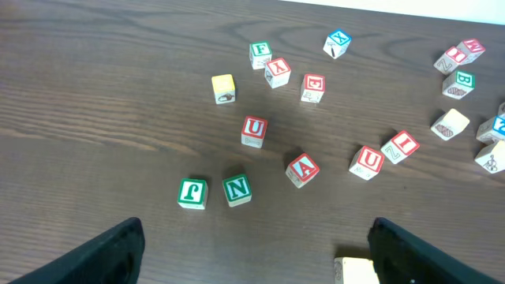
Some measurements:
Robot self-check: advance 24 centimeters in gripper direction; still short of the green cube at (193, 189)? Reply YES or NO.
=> NO
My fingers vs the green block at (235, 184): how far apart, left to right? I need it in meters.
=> 0.022 to the left
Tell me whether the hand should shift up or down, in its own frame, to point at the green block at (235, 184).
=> down
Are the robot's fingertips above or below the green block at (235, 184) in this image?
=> below
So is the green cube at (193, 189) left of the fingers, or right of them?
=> left
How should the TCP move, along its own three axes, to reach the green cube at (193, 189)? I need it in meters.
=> 0.072 to the left, 0.113 down, 0.179 forward
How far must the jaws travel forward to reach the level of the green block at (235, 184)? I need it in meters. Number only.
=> 0.186
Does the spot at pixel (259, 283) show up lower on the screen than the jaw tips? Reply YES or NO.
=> YES
